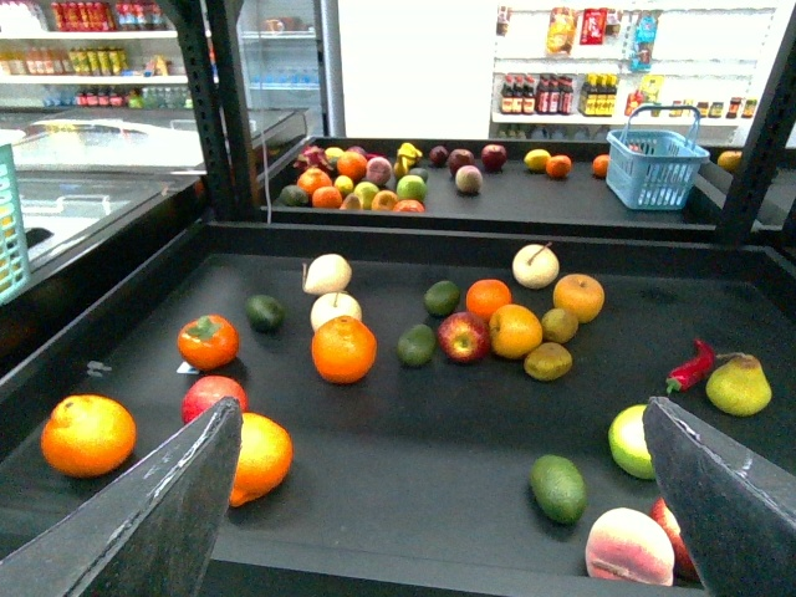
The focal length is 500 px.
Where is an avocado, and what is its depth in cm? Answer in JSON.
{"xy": [557, 486], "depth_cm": 52.0}
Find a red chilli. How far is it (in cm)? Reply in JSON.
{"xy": [690, 366], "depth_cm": 72.0}
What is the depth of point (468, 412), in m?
0.680
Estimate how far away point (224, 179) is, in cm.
108.0
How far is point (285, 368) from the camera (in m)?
0.763
